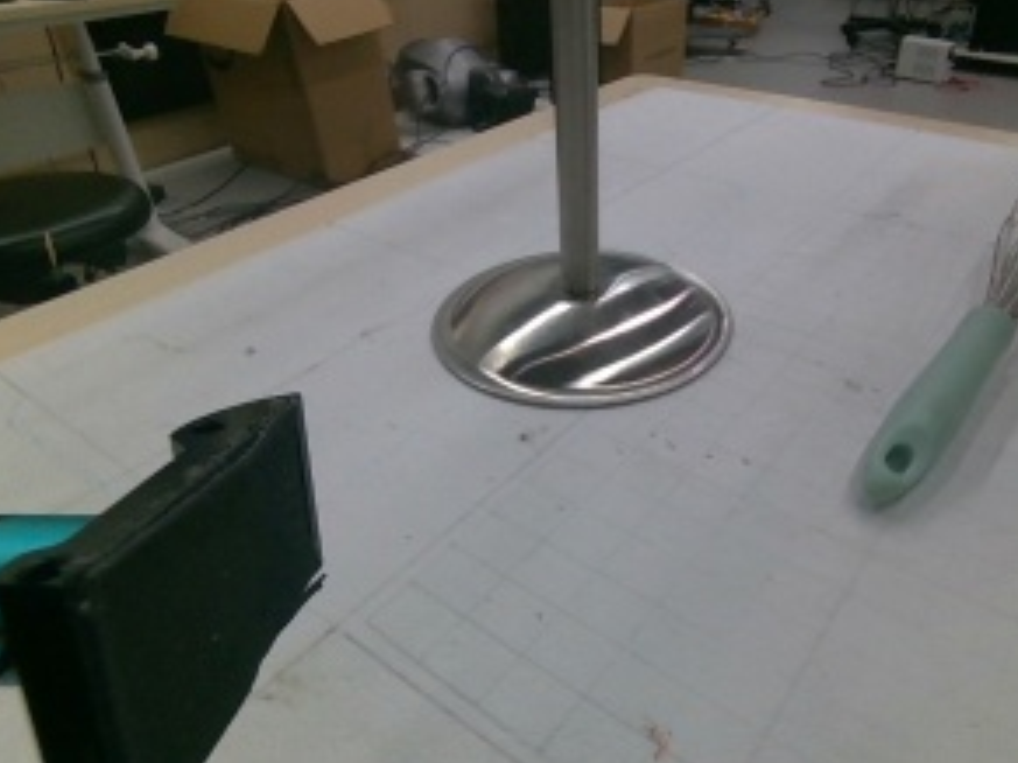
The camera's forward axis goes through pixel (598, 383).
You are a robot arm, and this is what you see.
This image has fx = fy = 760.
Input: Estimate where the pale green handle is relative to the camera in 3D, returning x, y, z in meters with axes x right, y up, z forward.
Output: (0.124, -0.011, 0.283)
